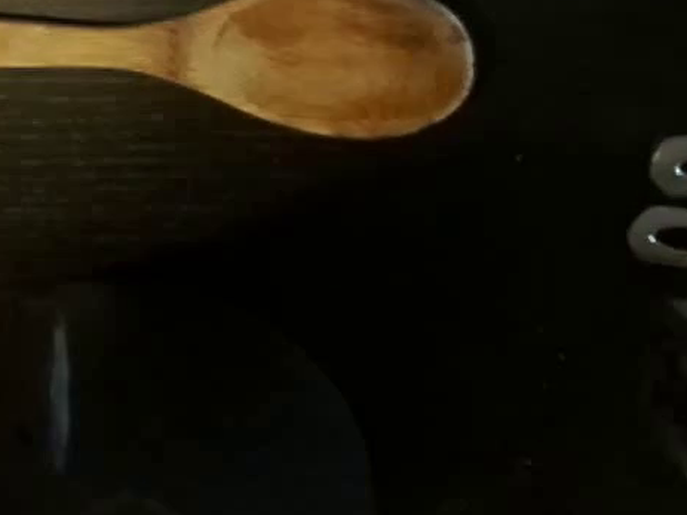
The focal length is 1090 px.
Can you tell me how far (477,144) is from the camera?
34.0 cm

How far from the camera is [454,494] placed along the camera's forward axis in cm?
40.6

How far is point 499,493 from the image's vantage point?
402 millimetres

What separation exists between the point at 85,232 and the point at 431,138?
0.124 meters

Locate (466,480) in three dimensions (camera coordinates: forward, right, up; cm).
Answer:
(40.2, 4.2, -7.8)

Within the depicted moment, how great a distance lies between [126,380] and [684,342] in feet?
0.590

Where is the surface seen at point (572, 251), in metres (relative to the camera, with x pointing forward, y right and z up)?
(0.354, 0.069, 0.002)

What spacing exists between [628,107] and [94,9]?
0.162 metres

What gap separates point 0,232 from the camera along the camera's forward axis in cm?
37.8

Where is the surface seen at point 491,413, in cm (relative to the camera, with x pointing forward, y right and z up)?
(38.6, 4.8, -5.3)

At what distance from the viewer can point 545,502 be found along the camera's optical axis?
401mm

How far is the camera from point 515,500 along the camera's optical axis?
1.322 feet

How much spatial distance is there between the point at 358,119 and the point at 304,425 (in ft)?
0.310

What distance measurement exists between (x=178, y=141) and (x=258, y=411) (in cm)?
9.3

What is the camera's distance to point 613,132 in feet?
1.095

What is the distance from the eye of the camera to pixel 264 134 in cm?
34.7

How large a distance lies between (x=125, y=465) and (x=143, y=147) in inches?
4.99

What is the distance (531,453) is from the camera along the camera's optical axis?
392 mm
